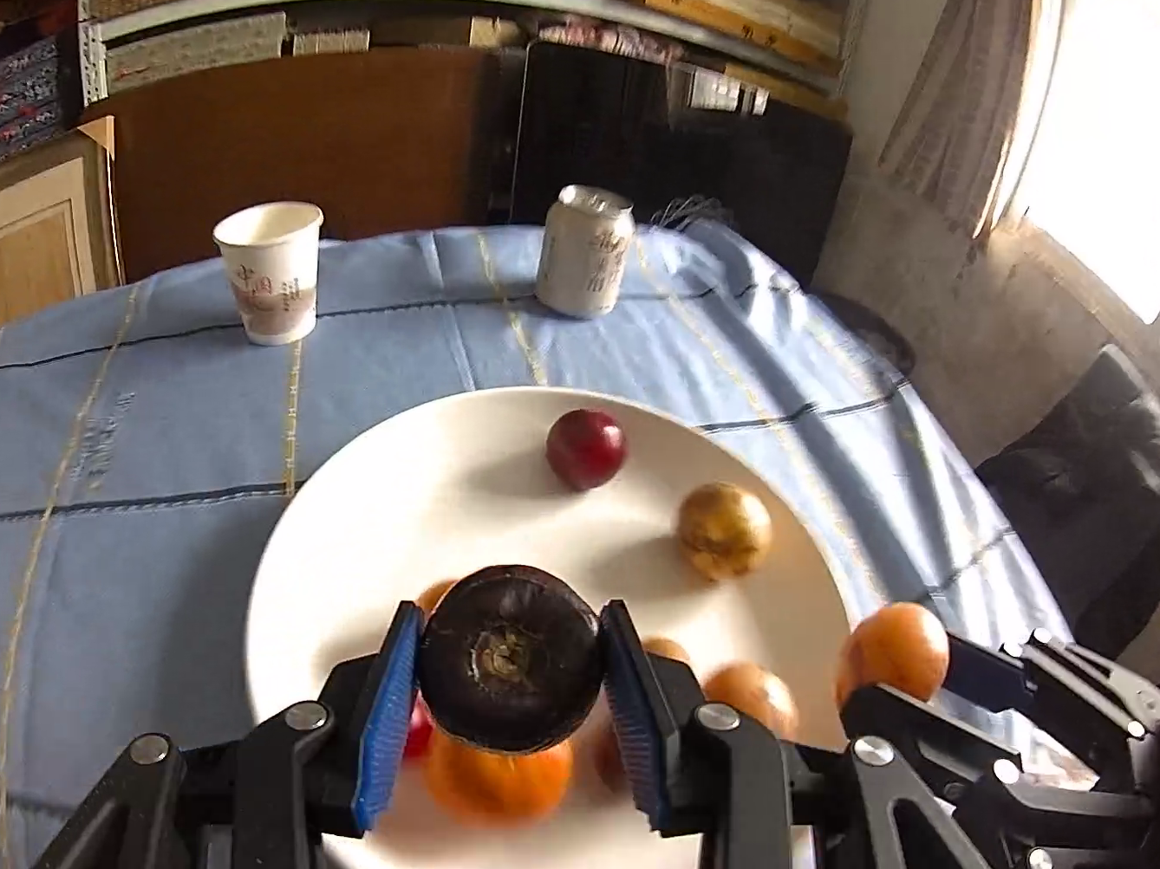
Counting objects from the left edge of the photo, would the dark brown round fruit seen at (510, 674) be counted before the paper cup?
No
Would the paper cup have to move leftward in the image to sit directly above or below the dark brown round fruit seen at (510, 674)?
No
